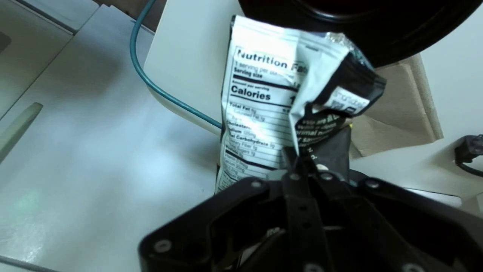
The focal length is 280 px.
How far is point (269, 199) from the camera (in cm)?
12.1
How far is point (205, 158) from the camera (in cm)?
110.3
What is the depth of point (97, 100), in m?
0.98
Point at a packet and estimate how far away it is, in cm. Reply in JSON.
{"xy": [300, 85], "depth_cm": 14.5}
